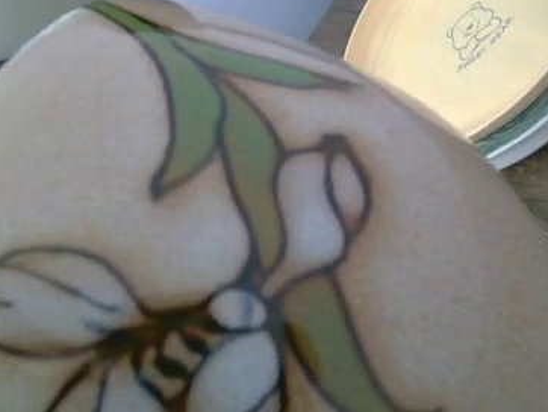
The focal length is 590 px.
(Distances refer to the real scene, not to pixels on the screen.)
Between the point at (256, 173) and the point at (2, 327), the distance is 2.3 centimetres.
Looking at the point at (256, 173) and the point at (542, 185), the one further back is the point at (542, 185).
The direct distance between the point at (471, 411) and the point at (533, 38) works out to 35.4 centimetres.
